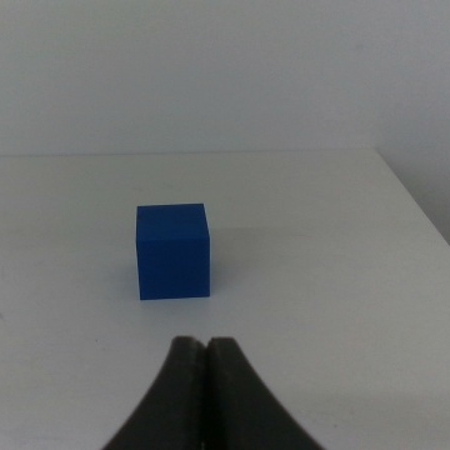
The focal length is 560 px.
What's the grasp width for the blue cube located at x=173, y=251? The estimated width of the blue cube located at x=173, y=251 is 4.9cm.
